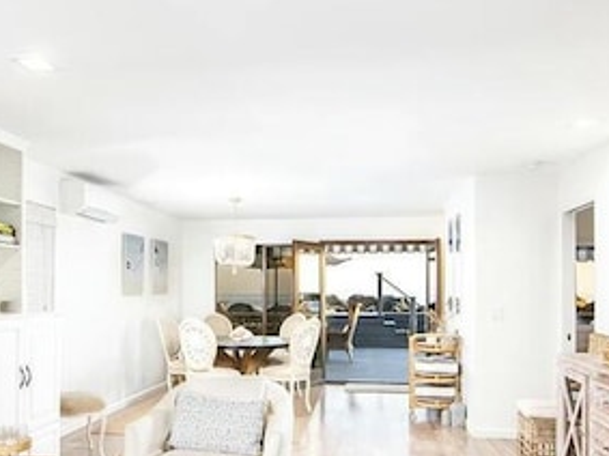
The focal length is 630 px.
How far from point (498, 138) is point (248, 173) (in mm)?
2190

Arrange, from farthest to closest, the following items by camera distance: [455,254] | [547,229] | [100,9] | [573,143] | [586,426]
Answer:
[455,254], [547,229], [573,143], [586,426], [100,9]

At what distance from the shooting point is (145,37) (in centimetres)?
280

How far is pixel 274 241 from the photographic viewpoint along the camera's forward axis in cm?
934

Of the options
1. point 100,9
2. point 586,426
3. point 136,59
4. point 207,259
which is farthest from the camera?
point 207,259

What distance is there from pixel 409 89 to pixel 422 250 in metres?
6.01

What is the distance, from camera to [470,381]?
587 centimetres

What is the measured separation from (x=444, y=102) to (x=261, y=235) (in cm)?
583

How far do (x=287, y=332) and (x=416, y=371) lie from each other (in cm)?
226

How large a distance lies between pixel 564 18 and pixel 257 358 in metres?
5.54

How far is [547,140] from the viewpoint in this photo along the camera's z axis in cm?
469

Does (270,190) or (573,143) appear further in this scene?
(270,190)

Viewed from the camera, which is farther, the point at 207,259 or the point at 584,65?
the point at 207,259

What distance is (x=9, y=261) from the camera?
4303 millimetres

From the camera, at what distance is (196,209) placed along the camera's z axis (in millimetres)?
8283

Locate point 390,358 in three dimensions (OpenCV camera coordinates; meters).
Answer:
(1.51, 2.36, 11.24)

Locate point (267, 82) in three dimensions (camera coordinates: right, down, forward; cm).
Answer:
(-20, -74, 339)

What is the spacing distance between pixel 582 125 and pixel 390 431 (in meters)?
3.09

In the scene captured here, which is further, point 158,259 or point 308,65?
point 158,259

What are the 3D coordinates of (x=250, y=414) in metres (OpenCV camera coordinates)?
(-0.28, 0.95, 3.12)

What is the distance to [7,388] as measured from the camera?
3755 millimetres

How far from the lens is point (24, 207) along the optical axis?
15.2ft

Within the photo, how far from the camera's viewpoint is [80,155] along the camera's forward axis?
5.04 metres
